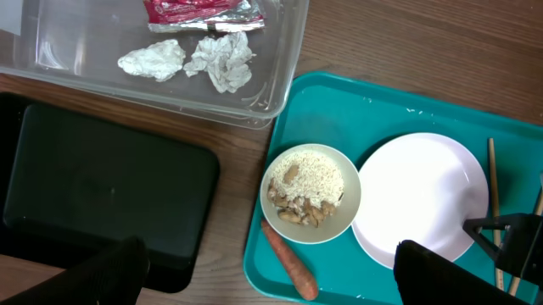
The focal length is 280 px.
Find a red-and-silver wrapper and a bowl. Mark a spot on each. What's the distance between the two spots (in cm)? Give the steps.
Red-and-silver wrapper: pixel (229, 16), depth ≈ 30.7 cm
Bowl: pixel (304, 234), depth ≈ 33.8 cm
Difference across the image ≈ 26.7 cm
Depth difference = 33.8 − 30.7 = 3.1 cm
Distance = √(difference across the image² + depth difference²) = √(26.7² + 3.1²) = 26.9 cm
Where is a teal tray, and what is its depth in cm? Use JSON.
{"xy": [345, 113], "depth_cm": 36.0}
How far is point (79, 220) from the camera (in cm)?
35.8
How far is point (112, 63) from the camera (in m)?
0.339
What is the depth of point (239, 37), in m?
0.313
